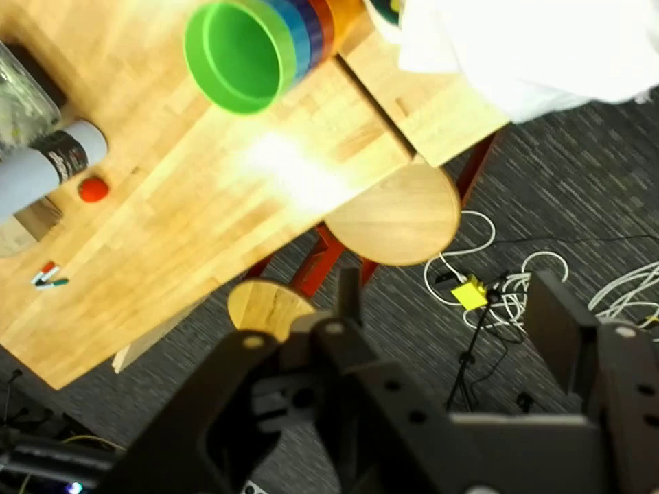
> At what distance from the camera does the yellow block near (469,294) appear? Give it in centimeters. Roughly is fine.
about 198 centimeters
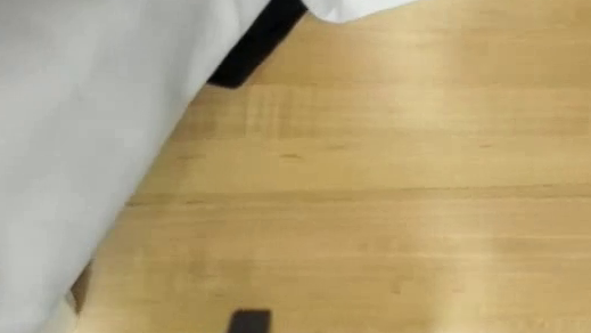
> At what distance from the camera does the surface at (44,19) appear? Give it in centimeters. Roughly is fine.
about 26 centimeters
